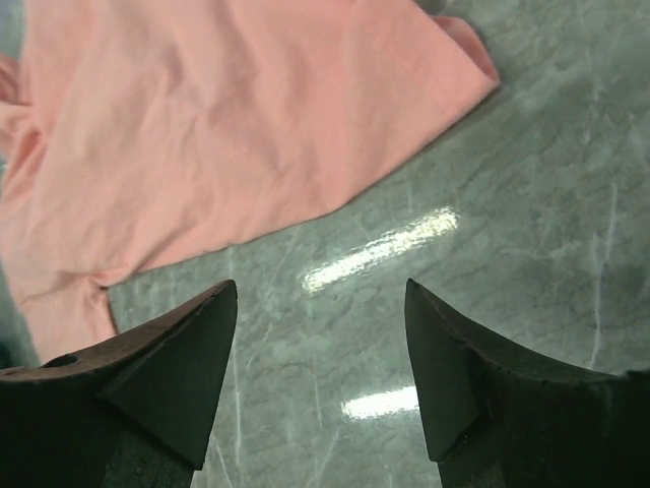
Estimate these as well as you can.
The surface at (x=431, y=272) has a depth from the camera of 8.4 in.
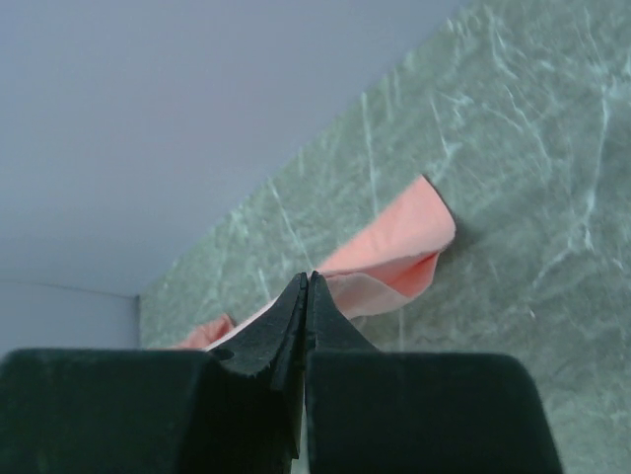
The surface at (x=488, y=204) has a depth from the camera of 18.1 in.
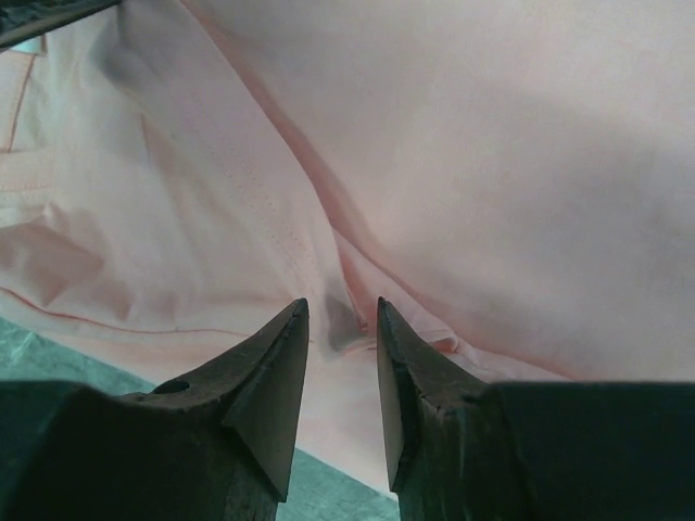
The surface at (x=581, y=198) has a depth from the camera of 5.7 in.
